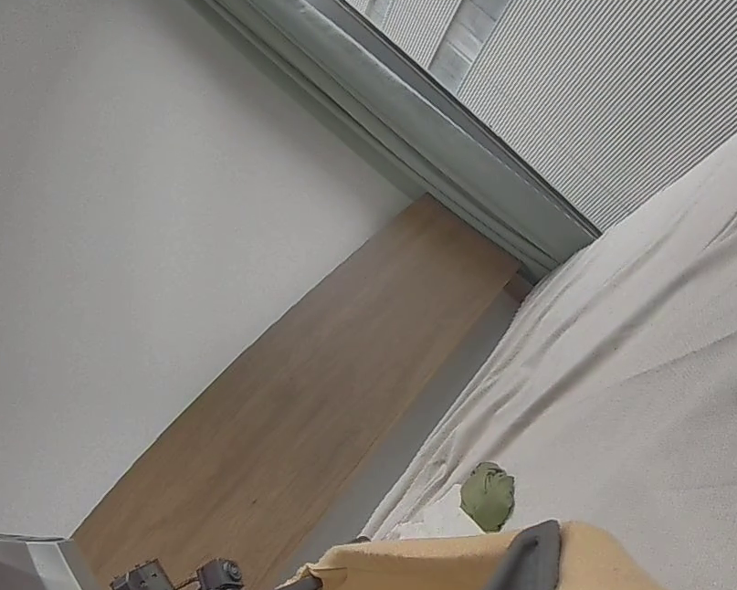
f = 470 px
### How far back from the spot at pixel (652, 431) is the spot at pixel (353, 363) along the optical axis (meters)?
The spot at pixel (353, 363) is 0.91 m farther back.

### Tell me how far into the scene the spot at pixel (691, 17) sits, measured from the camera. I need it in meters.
Looks like 0.75 m.

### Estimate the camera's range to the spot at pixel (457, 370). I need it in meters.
1.33 m from the camera.

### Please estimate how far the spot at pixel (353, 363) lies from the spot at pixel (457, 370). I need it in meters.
They're about 0.30 m apart.

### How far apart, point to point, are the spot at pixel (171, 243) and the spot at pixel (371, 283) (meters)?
Just about 0.57 m.

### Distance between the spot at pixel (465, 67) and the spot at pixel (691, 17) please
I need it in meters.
About 0.67 m apart.

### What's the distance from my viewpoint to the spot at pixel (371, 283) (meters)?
The spot at pixel (371, 283) sits about 1.35 m away.

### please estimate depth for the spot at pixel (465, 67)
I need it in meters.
Depth: 1.29 m.

